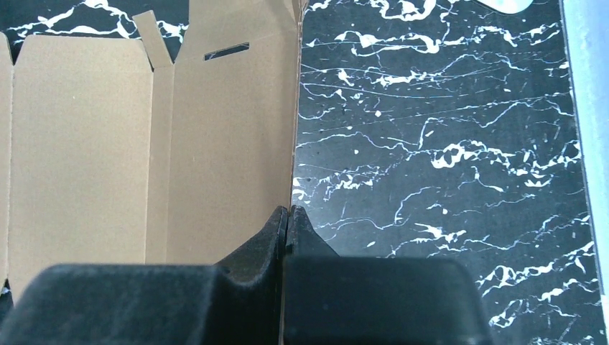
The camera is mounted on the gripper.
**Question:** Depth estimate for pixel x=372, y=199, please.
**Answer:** 0.342 m

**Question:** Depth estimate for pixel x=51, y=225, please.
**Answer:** 0.281 m

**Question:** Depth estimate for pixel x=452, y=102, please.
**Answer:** 0.355 m

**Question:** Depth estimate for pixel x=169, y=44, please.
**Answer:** 0.304 m

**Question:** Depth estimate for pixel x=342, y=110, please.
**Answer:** 0.334 m

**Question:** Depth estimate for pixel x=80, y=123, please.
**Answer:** 0.284 m

